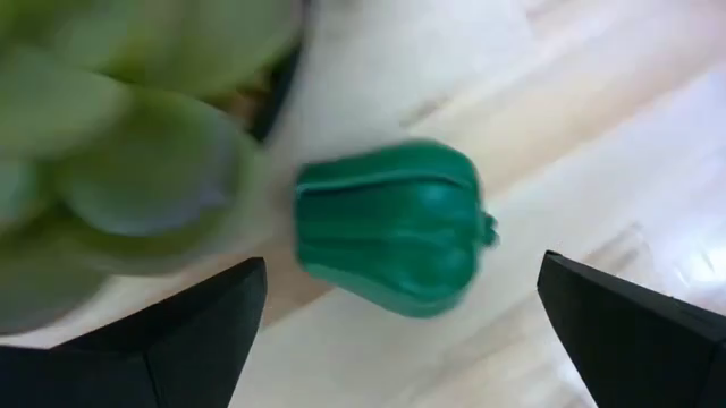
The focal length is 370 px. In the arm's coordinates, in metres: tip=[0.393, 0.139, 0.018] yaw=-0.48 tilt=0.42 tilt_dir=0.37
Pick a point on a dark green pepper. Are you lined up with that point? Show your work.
Dark green pepper: at (390, 227)
Going straight down, the gripper lands at: (400, 271)
Offset right in the image ≈ -0.008 m
Offset up in the image ≈ 0.015 m
Image right, in the arm's axes = (cos(yaw), sin(yaw)) = (cos(-0.48), sin(-0.48)) = (0.887, -0.462)
Image up, in the arm's axes = (-sin(yaw), cos(yaw)) = (0.462, 0.887)
Move = offset right × image right + offset up × image up = -0.008 × (0.887, -0.462) + 0.015 × (0.462, 0.887) = (0.000, 0.017) m
Target = tip + move = (0.393, 0.139) + (0.000, 0.017) = (0.393, 0.156) m
Distance to move = √(0.000² + 0.017²) = 0.017 m
Lined up (within 0.02 m)? 0.017 < 0.02, so yes
